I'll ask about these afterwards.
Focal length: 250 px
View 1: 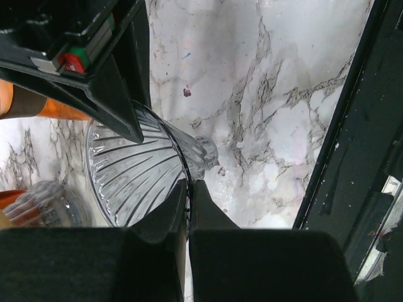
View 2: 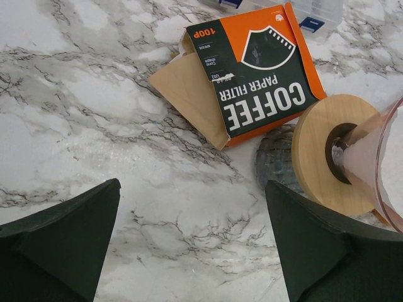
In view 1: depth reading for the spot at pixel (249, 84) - 23.3 centimeters
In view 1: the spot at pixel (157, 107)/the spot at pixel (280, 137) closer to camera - The spot at pixel (280, 137)
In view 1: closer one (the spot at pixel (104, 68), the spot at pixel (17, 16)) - The spot at pixel (17, 16)
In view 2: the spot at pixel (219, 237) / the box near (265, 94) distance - 18.2 centimeters
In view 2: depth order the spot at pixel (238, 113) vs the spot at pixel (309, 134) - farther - The spot at pixel (238, 113)
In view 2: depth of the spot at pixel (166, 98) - 27.8 centimeters
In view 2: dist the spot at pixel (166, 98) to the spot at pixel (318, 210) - 21.9 centimeters
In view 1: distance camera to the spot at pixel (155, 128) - 17.8 centimeters
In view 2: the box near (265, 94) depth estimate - 28.4 centimeters
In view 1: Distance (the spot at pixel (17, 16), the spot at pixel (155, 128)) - 10.4 centimeters
